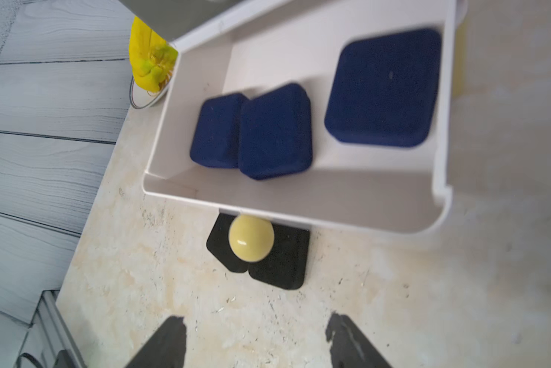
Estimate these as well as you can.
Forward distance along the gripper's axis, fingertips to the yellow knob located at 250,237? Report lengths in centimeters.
5.9 centimeters
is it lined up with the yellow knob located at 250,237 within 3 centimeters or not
yes
